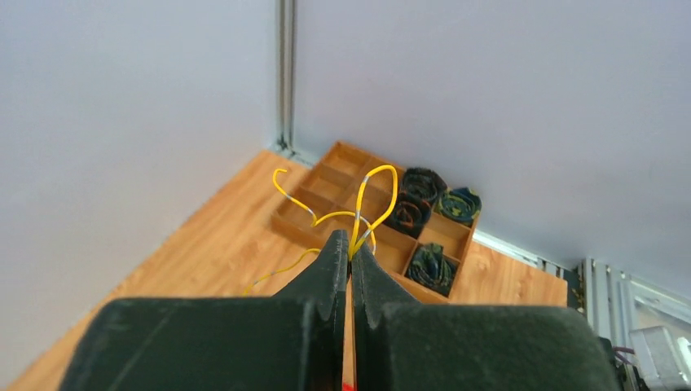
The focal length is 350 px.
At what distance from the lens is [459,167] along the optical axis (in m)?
0.723

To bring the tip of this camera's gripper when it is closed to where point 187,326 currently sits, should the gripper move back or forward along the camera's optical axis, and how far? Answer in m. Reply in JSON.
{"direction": "back", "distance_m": 0.117}

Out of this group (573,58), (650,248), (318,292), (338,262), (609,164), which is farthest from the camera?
(650,248)

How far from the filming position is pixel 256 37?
2.078ft

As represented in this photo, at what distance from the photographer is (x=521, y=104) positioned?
0.597m

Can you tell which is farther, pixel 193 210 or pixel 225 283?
pixel 193 210

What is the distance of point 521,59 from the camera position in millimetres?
553

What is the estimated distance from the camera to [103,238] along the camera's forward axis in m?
0.500

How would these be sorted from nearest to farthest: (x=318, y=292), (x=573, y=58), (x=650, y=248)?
(x=318, y=292) < (x=573, y=58) < (x=650, y=248)

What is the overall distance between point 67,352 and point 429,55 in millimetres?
714

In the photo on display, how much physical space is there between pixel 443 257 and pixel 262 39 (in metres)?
0.518

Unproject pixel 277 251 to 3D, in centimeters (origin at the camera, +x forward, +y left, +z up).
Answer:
(64.2, 13.5, -9.5)

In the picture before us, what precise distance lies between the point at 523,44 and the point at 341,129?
391mm

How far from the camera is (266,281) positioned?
23.64 inches

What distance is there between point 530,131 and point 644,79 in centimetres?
16.7

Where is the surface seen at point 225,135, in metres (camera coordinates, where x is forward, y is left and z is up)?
(0.669, 0.241, 0.121)

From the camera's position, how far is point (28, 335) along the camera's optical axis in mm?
451

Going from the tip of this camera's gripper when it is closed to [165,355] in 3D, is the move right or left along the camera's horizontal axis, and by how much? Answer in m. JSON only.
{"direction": "left", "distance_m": 0.016}

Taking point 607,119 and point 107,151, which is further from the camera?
point 607,119

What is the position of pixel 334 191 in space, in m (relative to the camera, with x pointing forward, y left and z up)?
(0.744, 0.036, 0.015)

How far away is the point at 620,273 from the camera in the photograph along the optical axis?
0.715m

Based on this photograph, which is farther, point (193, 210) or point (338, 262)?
point (193, 210)

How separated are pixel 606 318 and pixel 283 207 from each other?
2.084 ft

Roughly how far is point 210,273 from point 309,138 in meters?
0.396

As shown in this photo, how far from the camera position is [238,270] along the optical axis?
60.7cm

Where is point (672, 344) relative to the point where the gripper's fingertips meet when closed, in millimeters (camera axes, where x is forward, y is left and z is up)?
(87, -218, -80)

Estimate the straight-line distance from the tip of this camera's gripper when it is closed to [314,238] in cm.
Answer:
48.7
